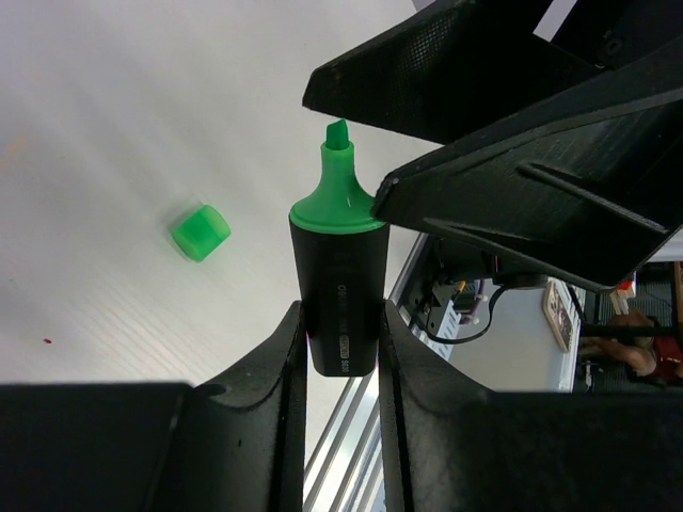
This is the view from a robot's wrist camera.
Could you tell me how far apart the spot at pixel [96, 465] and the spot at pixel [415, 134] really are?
6.0 in.
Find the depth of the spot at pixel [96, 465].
1.2 in.
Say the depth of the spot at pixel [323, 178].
4.1 in.
